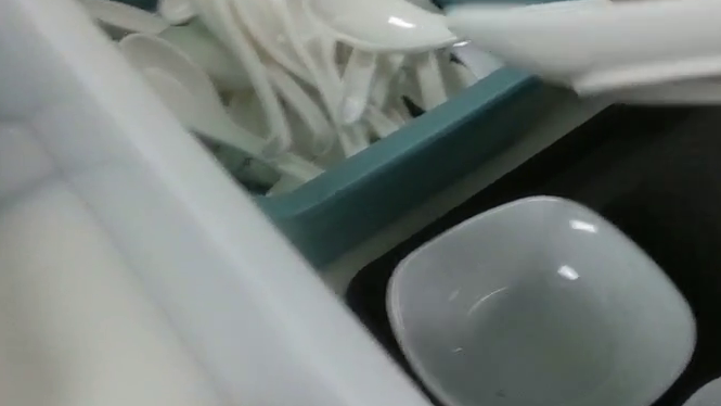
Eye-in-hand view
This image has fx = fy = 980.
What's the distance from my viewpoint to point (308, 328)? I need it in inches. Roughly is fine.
Close to 12 inches.
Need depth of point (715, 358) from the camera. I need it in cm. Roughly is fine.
46 centimetres or so.
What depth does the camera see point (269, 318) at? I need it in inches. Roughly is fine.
About 13 inches.
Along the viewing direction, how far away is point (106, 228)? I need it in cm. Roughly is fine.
The depth is 54 centimetres.
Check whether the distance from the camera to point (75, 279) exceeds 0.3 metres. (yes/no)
yes
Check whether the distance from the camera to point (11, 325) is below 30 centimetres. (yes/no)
no
